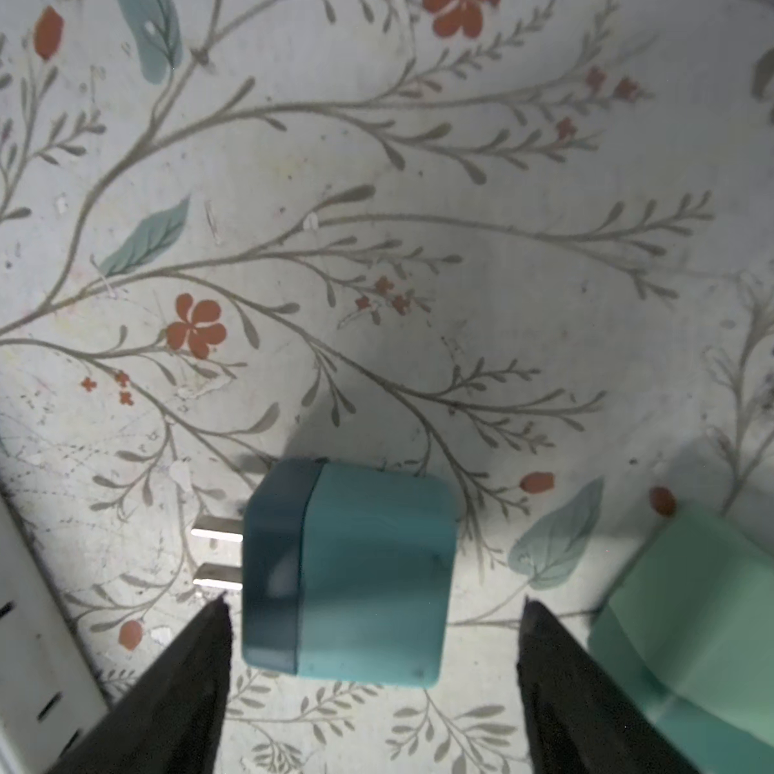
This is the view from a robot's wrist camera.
Would a hand coming straight in from the left edge of the frame pass the loose teal plug seen at (355, 576)'s horizontal position before reaching the green plug seen at (744, 644)'s?

yes

Which way should I slide the crop box to centre the green plug seen at (744, 644), right or left?

right

